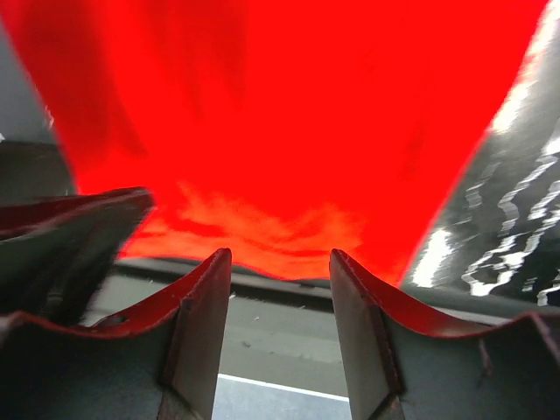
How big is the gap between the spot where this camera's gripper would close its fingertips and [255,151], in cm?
5.5

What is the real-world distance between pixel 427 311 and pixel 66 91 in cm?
18.1

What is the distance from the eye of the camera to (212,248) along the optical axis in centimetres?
21.4

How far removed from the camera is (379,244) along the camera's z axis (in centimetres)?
19.5

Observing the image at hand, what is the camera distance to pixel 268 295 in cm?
24.2

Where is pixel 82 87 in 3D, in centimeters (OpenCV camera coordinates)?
(-9.6, -6.0, 16.2)

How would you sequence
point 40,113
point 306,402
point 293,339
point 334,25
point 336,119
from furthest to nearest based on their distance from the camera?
point 306,402 > point 293,339 > point 40,113 > point 336,119 > point 334,25

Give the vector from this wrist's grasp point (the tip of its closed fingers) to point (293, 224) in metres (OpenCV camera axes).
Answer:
(0.007, -0.013, 0.043)

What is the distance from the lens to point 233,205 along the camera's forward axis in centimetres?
19.1

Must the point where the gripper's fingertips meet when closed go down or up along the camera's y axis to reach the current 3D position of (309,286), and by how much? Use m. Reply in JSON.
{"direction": "down", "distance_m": 0.030}

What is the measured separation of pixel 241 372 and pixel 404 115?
10.61 inches

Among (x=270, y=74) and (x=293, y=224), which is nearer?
(x=270, y=74)

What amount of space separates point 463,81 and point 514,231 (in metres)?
0.091

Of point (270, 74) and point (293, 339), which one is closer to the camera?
point (270, 74)

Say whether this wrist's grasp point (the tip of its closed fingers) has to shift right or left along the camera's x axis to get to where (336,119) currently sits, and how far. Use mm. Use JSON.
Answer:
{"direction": "right", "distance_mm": 25}

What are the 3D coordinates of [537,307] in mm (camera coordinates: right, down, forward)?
(157, 58, 210)

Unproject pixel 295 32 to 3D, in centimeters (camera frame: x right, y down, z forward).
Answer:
(0.5, -7.0, 13.2)

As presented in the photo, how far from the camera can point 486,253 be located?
190 mm

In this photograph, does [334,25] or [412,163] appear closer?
[334,25]

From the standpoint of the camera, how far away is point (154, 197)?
0.197 meters

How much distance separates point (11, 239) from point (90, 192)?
0.091m

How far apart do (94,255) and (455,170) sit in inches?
6.60

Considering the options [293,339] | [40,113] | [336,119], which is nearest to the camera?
[336,119]

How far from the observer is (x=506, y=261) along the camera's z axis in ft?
0.625

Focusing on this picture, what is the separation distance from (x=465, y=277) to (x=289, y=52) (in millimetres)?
163

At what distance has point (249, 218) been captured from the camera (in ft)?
0.634

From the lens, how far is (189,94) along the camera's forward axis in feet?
0.510
